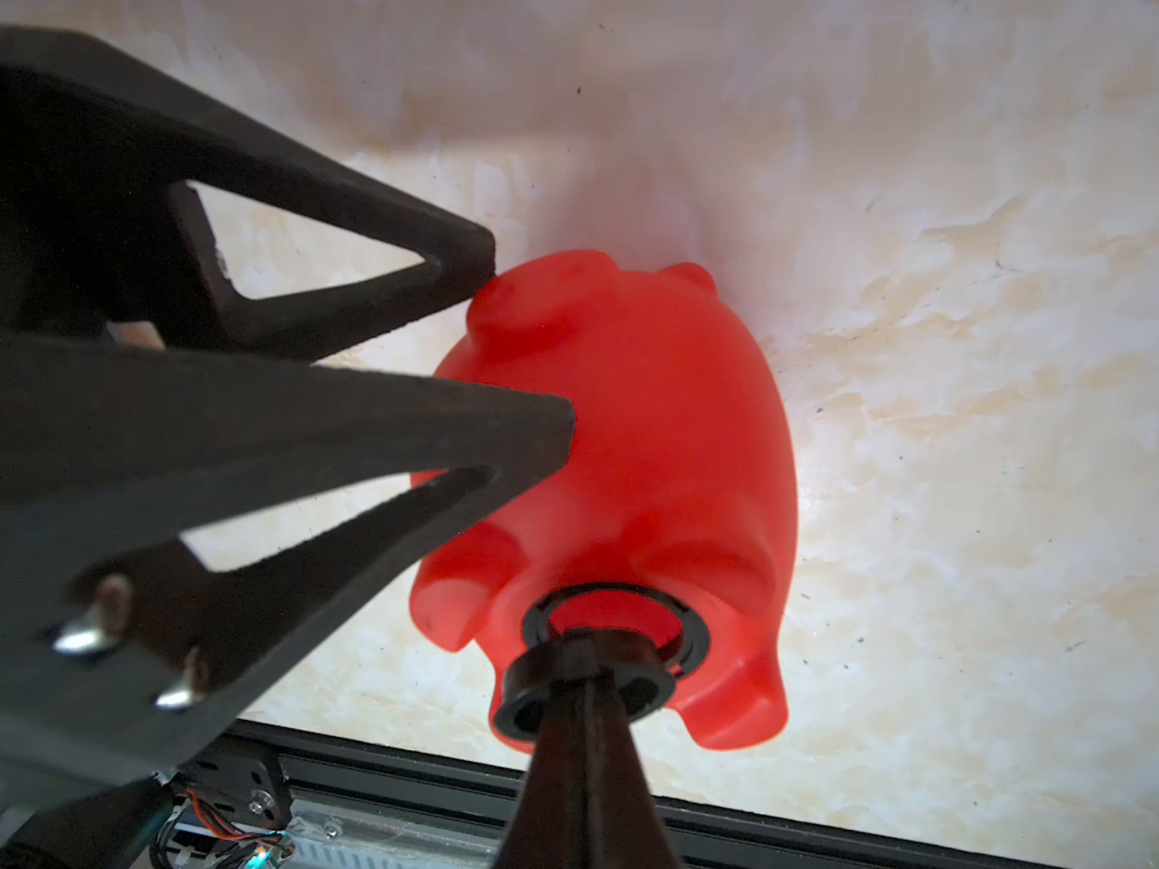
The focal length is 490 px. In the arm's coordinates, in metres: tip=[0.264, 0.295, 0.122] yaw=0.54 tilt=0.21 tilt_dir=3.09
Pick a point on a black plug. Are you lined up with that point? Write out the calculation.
Black plug: at (525, 688)
Where the gripper would land: (637, 452)
Offset right in the picture: about -0.010 m
Offset up in the picture: about 0.009 m (measured in the arm's xy plane; from this camera angle, the point appears below the landing spot)
Picture right, in the arm's axes = (cos(yaw), sin(yaw)) = (cos(0.54), sin(0.54)) = (0.858, 0.514)
Picture up, in the arm's axes = (-sin(yaw), cos(yaw)) = (-0.514, 0.858)
Move = offset right * picture right + offset up * picture up = -0.010 * (0.858, 0.514) + 0.009 * (-0.514, 0.858) = (-0.013, 0.003) m
New position = tip + move = (0.264, 0.295) + (-0.013, 0.003) = (0.251, 0.298) m
Length of the move = sqrt((-0.013)^2 + 0.003^2) = 0.013 m
Lined up (within 0.02 m)? 0.013 < 0.02, so yes
